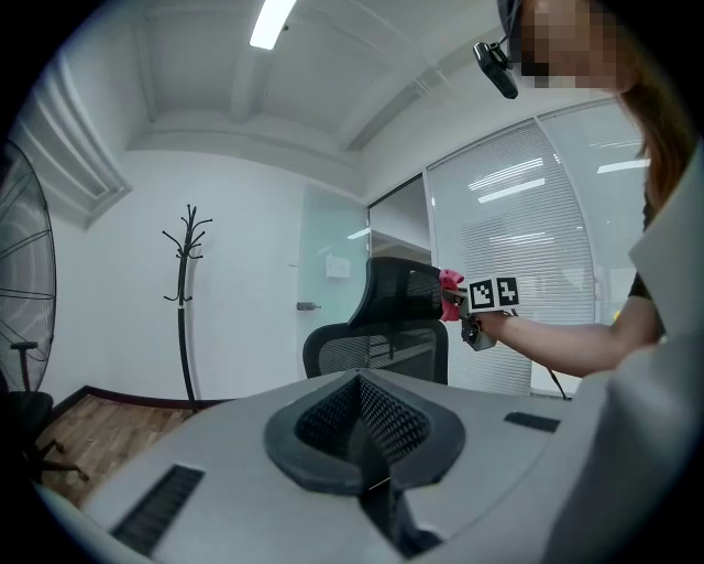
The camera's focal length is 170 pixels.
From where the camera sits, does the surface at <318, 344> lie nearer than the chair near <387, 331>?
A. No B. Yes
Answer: B
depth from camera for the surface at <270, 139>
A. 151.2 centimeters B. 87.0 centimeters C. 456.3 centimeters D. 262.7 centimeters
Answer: A
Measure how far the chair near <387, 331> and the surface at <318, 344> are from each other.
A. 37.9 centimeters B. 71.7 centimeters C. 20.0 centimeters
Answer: C
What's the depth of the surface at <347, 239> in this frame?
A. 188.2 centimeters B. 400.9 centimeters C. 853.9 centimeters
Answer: A
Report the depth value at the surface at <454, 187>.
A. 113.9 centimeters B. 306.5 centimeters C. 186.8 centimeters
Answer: A
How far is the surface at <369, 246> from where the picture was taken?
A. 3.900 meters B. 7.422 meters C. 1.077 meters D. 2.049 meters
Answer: D
